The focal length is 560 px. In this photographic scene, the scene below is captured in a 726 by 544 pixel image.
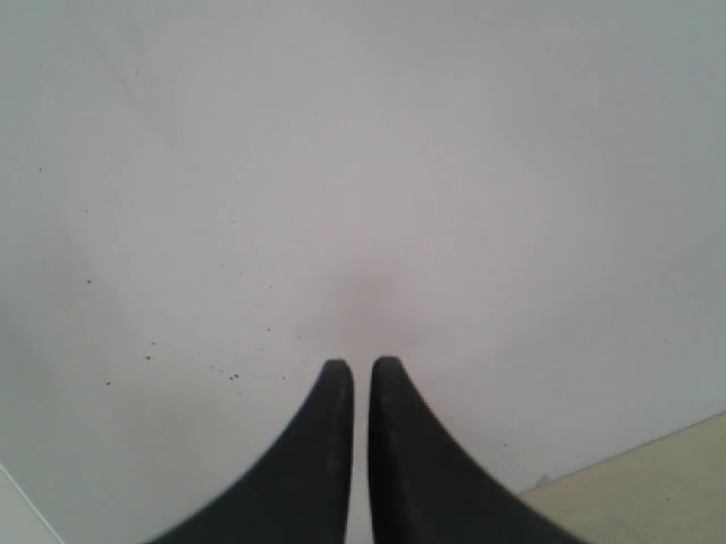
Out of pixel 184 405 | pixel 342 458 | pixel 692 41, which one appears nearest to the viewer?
pixel 342 458

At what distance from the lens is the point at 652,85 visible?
1.793 feet

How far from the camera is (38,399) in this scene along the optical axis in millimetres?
733

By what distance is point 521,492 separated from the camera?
0.698 metres

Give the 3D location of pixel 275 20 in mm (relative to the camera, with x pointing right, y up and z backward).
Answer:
(-87, 229, -565)

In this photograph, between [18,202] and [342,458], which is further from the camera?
[18,202]

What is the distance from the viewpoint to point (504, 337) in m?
0.639

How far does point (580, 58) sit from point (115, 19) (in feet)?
1.536

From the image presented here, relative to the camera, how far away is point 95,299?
0.678 meters

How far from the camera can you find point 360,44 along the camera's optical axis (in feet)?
1.846

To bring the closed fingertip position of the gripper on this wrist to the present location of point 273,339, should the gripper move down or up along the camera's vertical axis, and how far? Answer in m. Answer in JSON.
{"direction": "down", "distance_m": 0.076}

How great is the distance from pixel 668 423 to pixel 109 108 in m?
0.716

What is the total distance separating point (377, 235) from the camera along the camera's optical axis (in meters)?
0.618

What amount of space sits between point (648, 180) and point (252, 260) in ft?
1.408

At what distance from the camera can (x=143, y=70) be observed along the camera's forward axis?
59.3 centimetres

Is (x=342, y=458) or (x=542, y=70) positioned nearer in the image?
(x=342, y=458)

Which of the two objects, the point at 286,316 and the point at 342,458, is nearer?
the point at 342,458

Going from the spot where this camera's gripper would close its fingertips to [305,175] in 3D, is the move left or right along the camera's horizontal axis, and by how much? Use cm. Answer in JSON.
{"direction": "left", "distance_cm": 6.0}

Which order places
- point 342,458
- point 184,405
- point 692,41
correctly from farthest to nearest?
point 184,405
point 692,41
point 342,458

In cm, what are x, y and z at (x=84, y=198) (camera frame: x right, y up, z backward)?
(-31.6, 5.7, -64.3)

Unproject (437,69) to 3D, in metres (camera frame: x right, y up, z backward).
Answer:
(0.075, 0.179, -0.561)

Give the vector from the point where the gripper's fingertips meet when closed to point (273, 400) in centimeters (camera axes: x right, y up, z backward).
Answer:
(-10.8, -15.6, -57.2)

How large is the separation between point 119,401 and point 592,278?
59.0 centimetres

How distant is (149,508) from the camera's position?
761 mm

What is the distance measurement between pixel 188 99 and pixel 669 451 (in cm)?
66.7

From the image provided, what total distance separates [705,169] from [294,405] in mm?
521

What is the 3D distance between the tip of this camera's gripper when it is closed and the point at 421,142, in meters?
0.489
